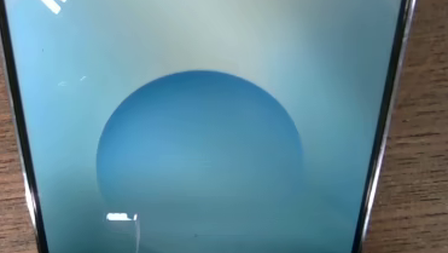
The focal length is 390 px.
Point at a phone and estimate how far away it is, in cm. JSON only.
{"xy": [204, 35], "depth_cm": 6.6}
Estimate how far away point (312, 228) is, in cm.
7.9
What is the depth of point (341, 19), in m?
0.07
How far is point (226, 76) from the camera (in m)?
0.07
